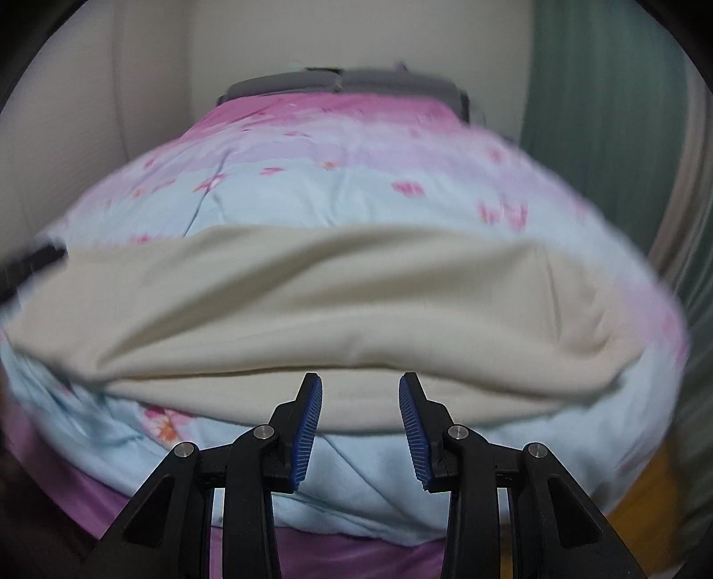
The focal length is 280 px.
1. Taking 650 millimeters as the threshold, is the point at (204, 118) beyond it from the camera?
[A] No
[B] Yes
[B]
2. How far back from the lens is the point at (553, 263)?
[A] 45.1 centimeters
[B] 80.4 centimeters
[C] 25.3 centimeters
[C]
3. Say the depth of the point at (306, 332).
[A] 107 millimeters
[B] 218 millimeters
[B]
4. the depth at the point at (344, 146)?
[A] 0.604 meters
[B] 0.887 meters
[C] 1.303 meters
[A]
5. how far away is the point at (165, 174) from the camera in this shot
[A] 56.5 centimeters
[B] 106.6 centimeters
[A]
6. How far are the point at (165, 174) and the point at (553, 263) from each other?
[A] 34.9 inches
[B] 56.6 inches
[A]
